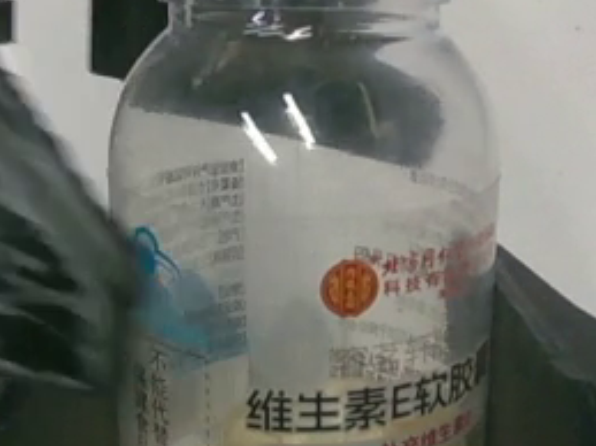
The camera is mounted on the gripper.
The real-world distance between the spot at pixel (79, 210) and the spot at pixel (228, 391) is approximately 3.3 cm.
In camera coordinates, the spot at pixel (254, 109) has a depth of 9.7 cm.
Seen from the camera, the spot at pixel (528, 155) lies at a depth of 46.3 cm.
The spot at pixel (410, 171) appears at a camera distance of 10.0 cm.
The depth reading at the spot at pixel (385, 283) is 10.0 cm.
